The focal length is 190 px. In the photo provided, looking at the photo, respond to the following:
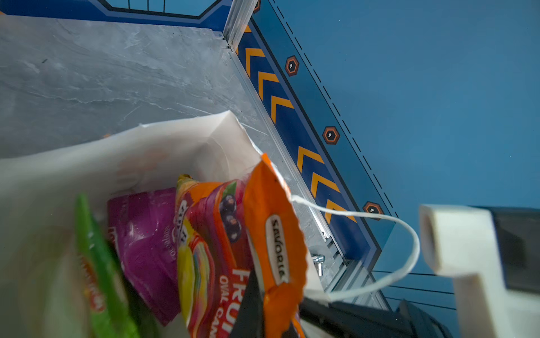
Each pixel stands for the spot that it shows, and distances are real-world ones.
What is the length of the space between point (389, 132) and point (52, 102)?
1.965ft

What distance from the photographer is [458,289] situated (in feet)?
0.306

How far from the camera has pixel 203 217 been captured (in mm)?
105

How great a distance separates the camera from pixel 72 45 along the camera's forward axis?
348mm

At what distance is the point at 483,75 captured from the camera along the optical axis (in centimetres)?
26.9

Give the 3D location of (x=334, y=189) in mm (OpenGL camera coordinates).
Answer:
(194, -60, -517)

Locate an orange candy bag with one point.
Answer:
[271, 210]

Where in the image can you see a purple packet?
[146, 239]

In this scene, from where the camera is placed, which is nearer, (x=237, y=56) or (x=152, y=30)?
(x=152, y=30)

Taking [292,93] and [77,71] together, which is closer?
[77,71]

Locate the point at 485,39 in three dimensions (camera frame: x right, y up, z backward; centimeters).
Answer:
(30.3, 16.1, -25.8)

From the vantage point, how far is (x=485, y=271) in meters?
0.081

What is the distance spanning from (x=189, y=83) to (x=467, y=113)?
0.523m

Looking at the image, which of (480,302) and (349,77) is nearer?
(480,302)

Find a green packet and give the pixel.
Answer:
(99,263)

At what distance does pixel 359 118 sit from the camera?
41.0cm

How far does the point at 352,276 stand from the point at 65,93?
2.318 feet

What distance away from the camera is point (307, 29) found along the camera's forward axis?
434 mm

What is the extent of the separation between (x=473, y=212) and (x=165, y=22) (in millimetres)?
625

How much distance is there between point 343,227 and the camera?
1.752 ft
